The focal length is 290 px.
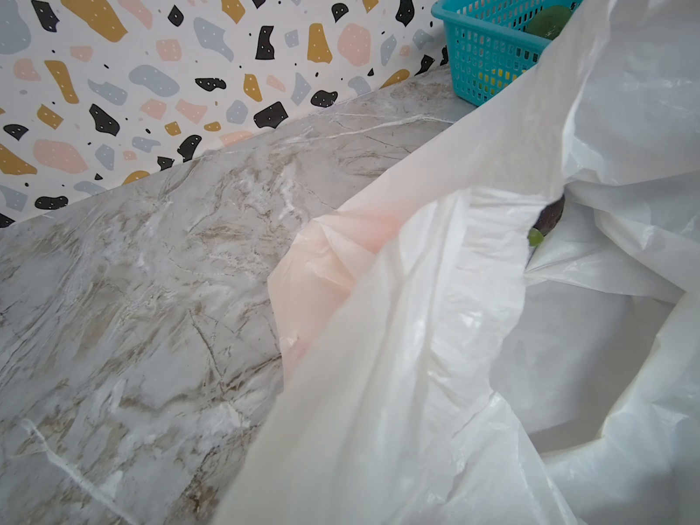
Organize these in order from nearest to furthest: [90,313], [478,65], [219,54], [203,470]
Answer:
[203,470] < [90,313] < [478,65] < [219,54]

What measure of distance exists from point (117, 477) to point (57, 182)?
18.59 inches

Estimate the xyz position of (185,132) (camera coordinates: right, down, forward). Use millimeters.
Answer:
(-277, -201, 492)

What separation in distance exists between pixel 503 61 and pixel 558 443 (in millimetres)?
370

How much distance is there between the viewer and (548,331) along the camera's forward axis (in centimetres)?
24.5

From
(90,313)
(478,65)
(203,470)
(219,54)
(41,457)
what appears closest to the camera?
(203,470)

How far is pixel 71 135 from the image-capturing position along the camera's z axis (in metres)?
0.436

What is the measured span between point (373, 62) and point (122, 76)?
38.9 cm

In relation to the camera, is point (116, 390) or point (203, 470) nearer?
point (203, 470)

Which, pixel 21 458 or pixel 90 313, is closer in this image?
pixel 21 458

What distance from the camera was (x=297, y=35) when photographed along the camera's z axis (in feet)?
1.528

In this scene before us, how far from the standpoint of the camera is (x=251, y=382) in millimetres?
258

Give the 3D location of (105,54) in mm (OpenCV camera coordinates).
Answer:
(-329, -260, 396)

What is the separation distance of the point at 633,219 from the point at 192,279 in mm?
412

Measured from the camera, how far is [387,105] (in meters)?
0.489

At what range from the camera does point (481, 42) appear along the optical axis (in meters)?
0.369

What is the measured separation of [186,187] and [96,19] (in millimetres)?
205

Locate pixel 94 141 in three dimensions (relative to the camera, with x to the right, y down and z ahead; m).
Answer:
(-0.400, -0.175, 0.453)

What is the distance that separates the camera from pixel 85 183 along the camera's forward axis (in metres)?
0.484

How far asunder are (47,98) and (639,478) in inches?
28.32

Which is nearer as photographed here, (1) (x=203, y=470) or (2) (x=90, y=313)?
(1) (x=203, y=470)

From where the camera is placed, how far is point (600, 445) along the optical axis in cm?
18.7

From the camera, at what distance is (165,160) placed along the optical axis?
19.99 inches
